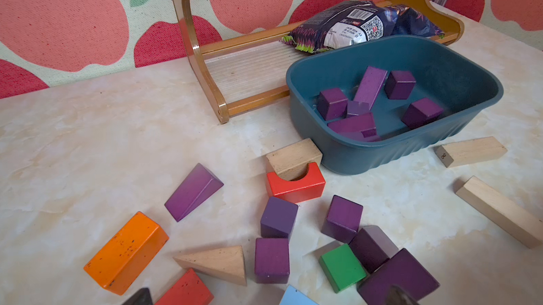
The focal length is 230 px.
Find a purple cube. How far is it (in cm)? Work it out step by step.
Pixel: (343, 215)
Endpoints: (336, 239), (350, 200)
Apparent size = √((350 - 336)² + (239 - 200)²) = 41 px
Actual size ≈ 3.8 cm
Distance from the camera = focal length · actual size / apparent size = 230 · 3.8 / 41 = 21.3 cm
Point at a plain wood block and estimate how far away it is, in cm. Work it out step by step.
Pixel: (503, 212)
Endpoints: (496, 223), (512, 201)
Apparent size = √((512 - 496)² + (223 - 201)²) = 27 px
Actual size ≈ 2.7 cm
Distance from the camera = focal length · actual size / apparent size = 230 · 2.7 / 27 = 23.0 cm
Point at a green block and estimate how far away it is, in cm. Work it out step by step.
Pixel: (341, 266)
Endpoints: (326, 276), (357, 259)
Apparent size = √((357 - 326)² + (276 - 259)²) = 35 px
Actual size ≈ 3.2 cm
Distance from the camera = focal length · actual size / apparent size = 230 · 3.2 / 35 = 21.0 cm
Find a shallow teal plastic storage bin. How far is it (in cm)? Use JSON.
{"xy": [453, 81], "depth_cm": 31.5}
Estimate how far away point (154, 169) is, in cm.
28.8
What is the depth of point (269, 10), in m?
0.455
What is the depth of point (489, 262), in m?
0.220
